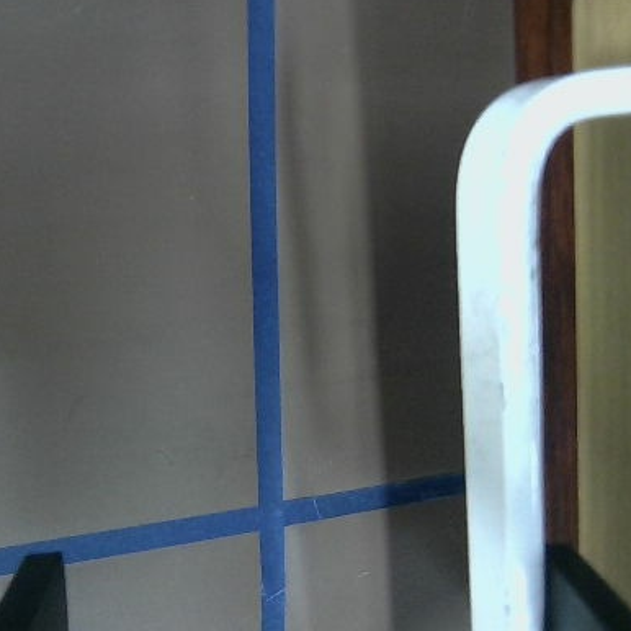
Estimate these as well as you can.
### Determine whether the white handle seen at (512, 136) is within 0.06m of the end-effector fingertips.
No.

